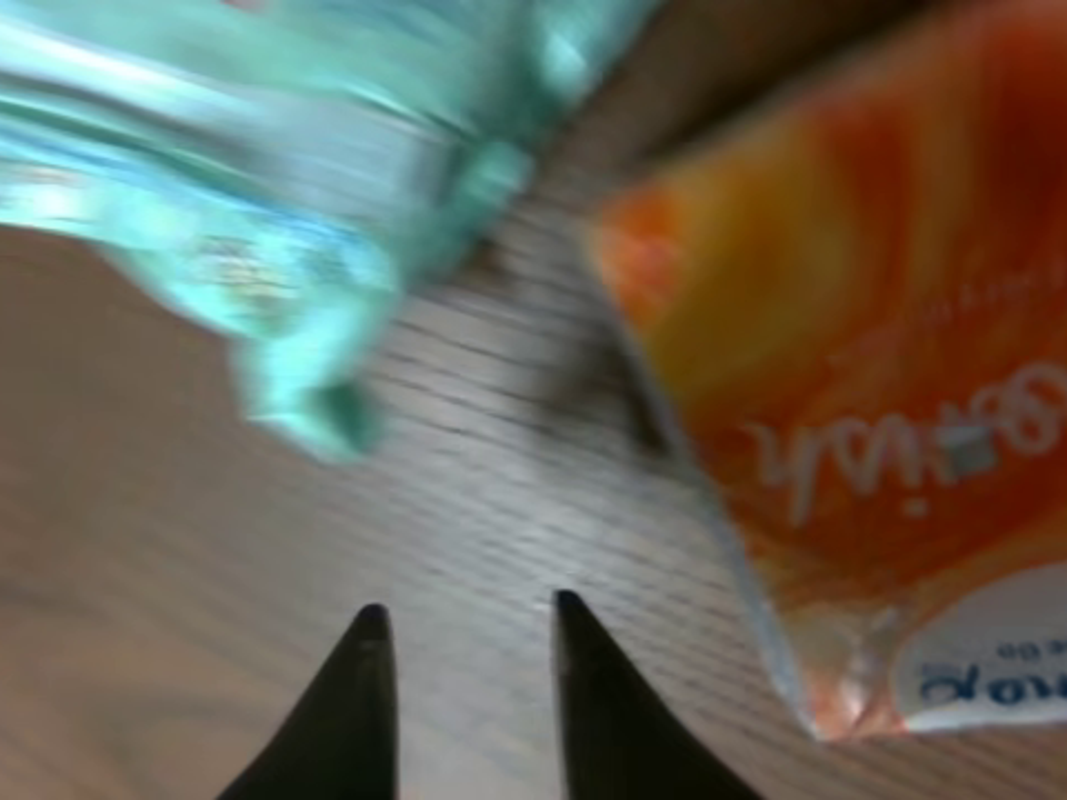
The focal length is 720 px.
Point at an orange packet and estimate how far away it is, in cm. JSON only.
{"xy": [888, 270], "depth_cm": 6.2}
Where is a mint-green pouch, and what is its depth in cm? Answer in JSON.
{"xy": [278, 145], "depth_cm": 7.7}
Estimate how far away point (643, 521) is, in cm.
11.3
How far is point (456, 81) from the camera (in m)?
0.074
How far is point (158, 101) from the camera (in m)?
0.082
